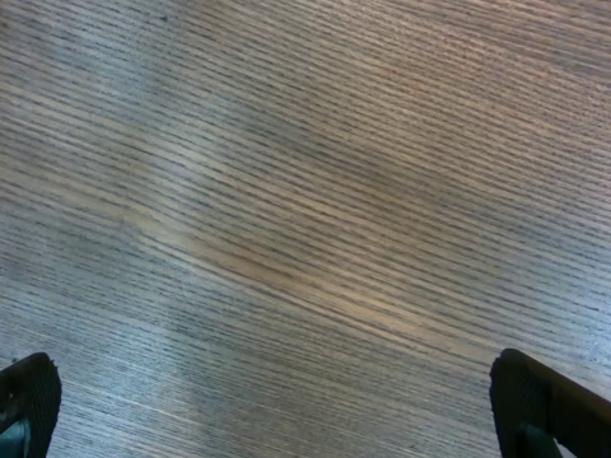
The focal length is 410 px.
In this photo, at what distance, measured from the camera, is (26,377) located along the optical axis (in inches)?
3.01

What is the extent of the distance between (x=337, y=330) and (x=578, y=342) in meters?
0.08

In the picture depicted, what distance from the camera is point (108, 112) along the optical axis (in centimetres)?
13.3

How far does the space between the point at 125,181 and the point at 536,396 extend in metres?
0.13

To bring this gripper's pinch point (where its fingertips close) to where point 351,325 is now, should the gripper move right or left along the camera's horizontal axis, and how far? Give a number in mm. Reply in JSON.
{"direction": "right", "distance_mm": 23}

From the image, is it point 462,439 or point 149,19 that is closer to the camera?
point 149,19

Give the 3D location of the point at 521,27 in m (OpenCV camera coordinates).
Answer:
(0.066, -0.062, 0.131)

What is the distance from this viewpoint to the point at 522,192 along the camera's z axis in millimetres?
138

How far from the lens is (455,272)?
141 mm

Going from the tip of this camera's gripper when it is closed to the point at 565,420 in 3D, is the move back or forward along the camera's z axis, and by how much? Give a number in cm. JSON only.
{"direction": "back", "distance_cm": 2.4}

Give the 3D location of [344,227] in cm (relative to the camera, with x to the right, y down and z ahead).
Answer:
(1.3, -0.1, 13.9)

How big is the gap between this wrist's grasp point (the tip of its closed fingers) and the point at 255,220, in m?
0.06

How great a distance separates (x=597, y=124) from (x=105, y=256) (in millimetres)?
167

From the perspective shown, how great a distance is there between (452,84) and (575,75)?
38 millimetres

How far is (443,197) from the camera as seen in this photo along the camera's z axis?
0.452ft

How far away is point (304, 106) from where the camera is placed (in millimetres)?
133

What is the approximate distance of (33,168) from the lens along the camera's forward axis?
136 mm

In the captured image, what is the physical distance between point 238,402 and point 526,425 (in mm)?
98

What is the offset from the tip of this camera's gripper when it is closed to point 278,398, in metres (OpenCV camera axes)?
(-0.002, 0.027, 0.053)

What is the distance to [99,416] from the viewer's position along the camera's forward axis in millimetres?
149

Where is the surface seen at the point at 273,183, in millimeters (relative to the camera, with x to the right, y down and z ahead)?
(-11, -15, 137)

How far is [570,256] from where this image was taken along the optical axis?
14.1 cm

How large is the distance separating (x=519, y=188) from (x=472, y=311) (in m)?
0.04
